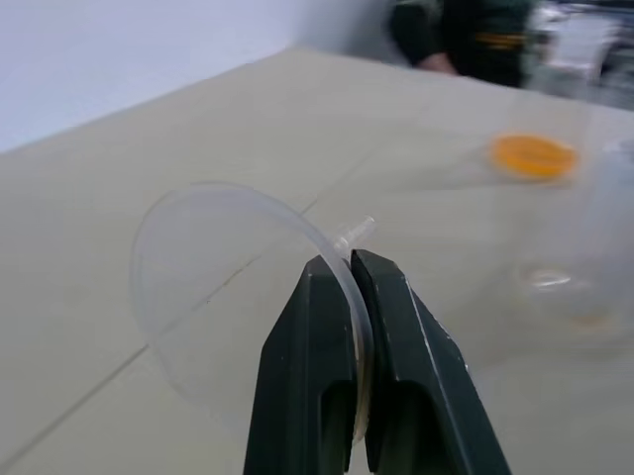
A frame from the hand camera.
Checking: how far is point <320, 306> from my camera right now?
I'd estimate 6.8cm.
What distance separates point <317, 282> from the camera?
The camera is 7.4cm from point <317, 282>.
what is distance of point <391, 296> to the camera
About 7.1cm from the camera.
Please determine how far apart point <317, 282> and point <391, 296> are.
Straight line: 1.4cm.
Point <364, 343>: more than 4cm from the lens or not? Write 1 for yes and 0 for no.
1
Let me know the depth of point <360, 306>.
7.2cm from the camera.
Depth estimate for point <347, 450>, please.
The camera is 6.6cm from point <347, 450>.
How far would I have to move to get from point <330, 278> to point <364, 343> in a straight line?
Looks like 1.4cm.
